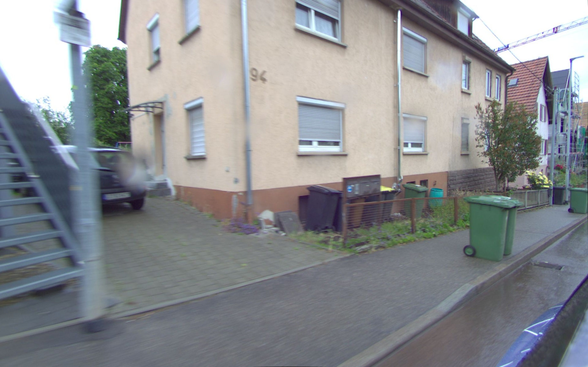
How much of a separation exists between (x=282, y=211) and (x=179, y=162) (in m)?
3.56

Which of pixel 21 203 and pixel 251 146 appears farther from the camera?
pixel 21 203

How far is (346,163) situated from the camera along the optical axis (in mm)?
8482

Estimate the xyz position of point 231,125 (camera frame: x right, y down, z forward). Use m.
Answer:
(-1.20, -1.08, 6.21)

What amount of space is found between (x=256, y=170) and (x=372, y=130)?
14.6ft

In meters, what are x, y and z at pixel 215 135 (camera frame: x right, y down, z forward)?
(-1.67, -0.97, 6.76)

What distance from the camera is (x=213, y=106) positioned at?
6755 mm

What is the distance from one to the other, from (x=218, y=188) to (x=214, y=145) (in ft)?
3.06

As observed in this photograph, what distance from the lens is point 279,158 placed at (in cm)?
693

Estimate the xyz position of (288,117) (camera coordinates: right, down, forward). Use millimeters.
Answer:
(-40, -1384, 7027)

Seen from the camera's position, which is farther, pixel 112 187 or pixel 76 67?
pixel 112 187

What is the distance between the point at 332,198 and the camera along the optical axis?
273 inches

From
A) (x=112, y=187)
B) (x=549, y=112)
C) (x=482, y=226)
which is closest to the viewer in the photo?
(x=482, y=226)

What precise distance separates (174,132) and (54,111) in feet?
94.8

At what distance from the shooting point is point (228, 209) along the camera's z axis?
257 inches

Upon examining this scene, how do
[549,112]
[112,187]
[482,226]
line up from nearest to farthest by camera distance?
[482,226], [112,187], [549,112]

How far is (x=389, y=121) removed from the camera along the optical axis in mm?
9865

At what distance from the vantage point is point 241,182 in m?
6.29

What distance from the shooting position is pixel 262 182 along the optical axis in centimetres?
661

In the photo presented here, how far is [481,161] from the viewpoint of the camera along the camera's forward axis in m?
15.5

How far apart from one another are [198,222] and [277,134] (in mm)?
2521

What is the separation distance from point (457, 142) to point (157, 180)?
12.3 metres
